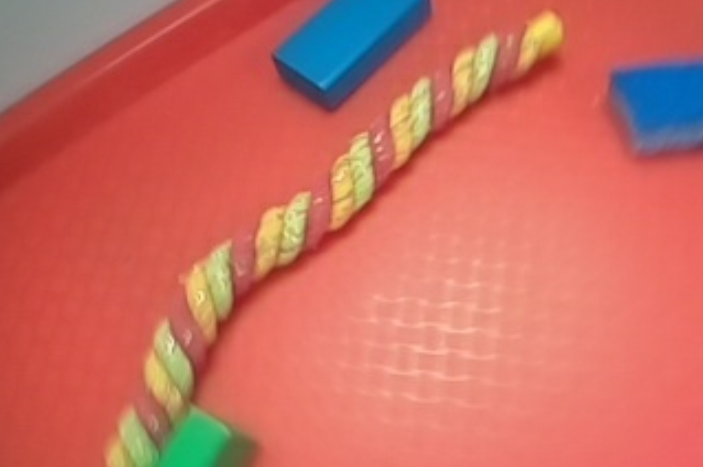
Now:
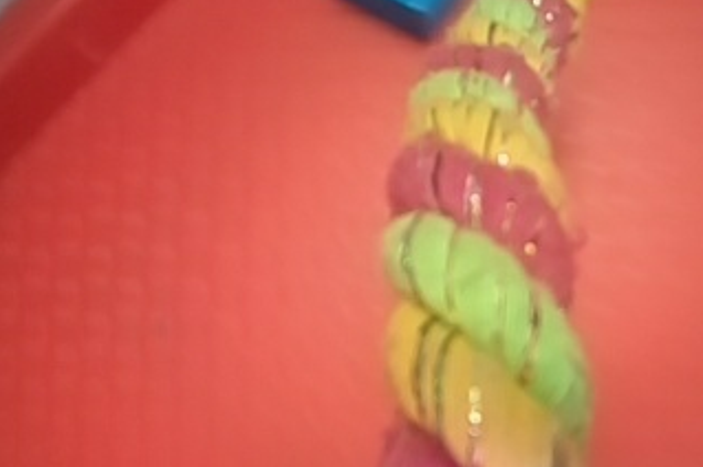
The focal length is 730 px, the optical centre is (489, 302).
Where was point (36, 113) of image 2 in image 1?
[82, 124]
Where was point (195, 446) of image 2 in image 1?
[131, 338]
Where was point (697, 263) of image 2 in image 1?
[475, 261]
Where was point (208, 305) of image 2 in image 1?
[160, 251]
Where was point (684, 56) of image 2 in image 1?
[486, 138]
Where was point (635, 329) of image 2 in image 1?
[428, 297]
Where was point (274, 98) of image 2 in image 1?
[229, 134]
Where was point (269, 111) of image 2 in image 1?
[225, 142]
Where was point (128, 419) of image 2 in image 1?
[93, 316]
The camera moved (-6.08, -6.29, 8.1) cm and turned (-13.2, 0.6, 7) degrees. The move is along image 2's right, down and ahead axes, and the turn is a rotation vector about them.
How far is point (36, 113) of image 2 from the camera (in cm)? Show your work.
Match in image 1: (82, 124)
Lens distortion: too large to triangulate
Estimated depth ≈ 16.6 cm
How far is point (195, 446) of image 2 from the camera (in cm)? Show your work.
Match in image 1: (131, 338)
Lens distortion: small
Without the rotation = (131, 338) rotated by (13.2, -0.6, -7) degrees = (115, 213)
Parallax in y = 213 - 446 = -233 px
Pixels from centre = 213 - 302 = -89 px
Depth = (focal length × move down - pixels from centre × move ahead) / parallax = (730 × (-6.29) - (-89) × 8.1) / (-233) = (-4591.7 - (-720.9)) / (-233) = -3870.8 / (-233) = 16.6 cm
